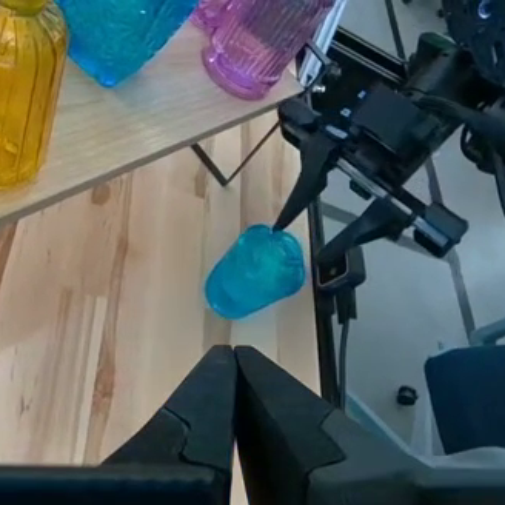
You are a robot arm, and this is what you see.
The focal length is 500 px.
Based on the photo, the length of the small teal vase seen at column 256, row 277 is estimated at 0.101 metres.
